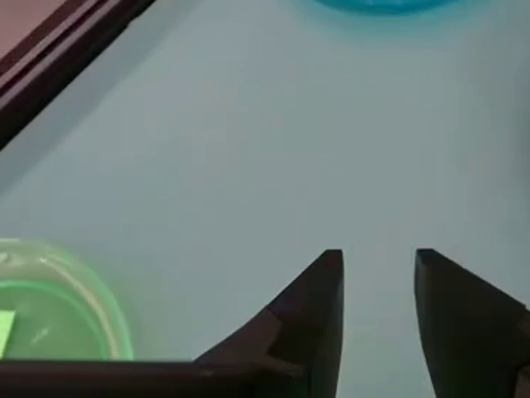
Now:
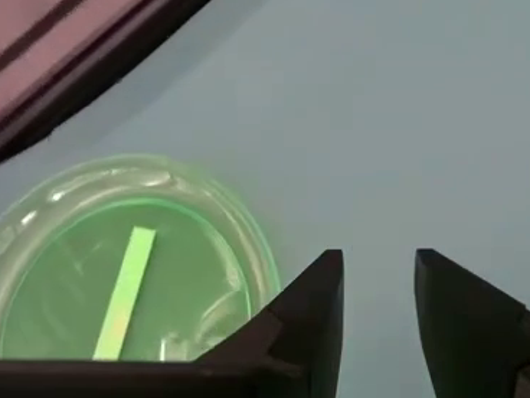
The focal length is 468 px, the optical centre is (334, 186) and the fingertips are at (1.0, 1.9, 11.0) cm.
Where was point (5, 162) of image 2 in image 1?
out of view
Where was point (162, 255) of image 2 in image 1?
[20, 337]
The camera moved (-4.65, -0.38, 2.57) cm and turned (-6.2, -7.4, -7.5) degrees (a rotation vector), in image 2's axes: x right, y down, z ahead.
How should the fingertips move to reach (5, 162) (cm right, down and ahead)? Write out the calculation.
Same point in image 1: out of view, so can't triangulate
Estimated depth ≈ 25.4 cm
Right of the camera ≈ -18.1 cm
Down from the camera ≈ -1.3 cm
Offset = (right, down, depth) − fingertips = (-18.1, -1.3, 25.4) − (1.0, 1.9, 11.0) = (-19.1, -3.2, 14.4) cm
Would the fingertips close on that exact spot? no
